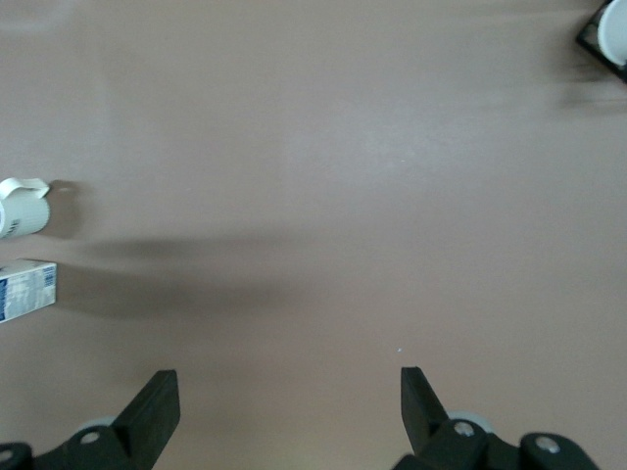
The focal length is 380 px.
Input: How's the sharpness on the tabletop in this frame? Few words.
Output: soft, slightly blurry
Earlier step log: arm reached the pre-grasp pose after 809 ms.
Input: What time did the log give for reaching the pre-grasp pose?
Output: 809 ms
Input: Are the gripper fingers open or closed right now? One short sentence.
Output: The gripper fingers are open with nothing between them.
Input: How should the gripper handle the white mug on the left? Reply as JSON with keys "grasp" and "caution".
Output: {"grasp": "close gently on the handle or across the body", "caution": "avoid bumping the box next to it"}
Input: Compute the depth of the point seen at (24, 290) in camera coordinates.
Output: 0.575m
